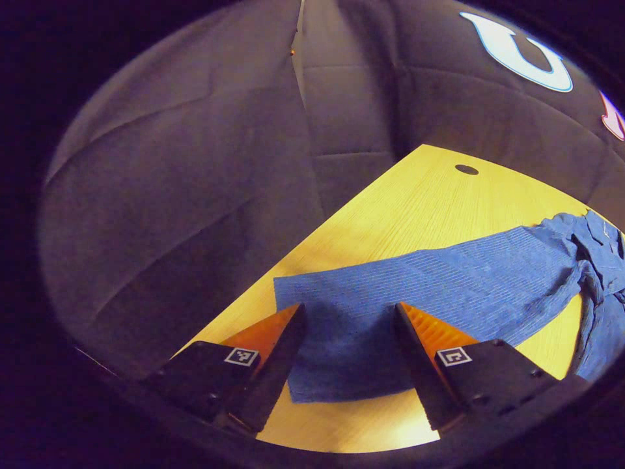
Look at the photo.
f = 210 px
Operator: What's the camera's distance to the surface at column 399, row 154 (inches)? A rough figure will do.
Robot: 21 inches
Operator: How far apart are the surface at column 505, row 241 and the surface at column 433, row 157 in real space, point to point (inches)? A rough figure will do.
Robot: 12 inches
Operator: Find the distance between the surface at column 433, row 157 and the camera. In inches, please. A rough figure will do.
Robot: 15 inches
Operator: How far from the camera would you say the surface at column 383, row 256 is (inches)? A rough figure will do.
Robot: 8 inches
Operator: For this image, determine the depth of the surface at column 317, row 125. In inches, please. A rough figure will do.
Robot: 21 inches
Operator: which one closer to camera, the surface at column 221, row 135 or the surface at column 505, row 241?
Robot: the surface at column 505, row 241
Operator: What is the distance between the camera and the surface at column 188, row 192 (inches)? A rough figure will do.
Robot: 16 inches
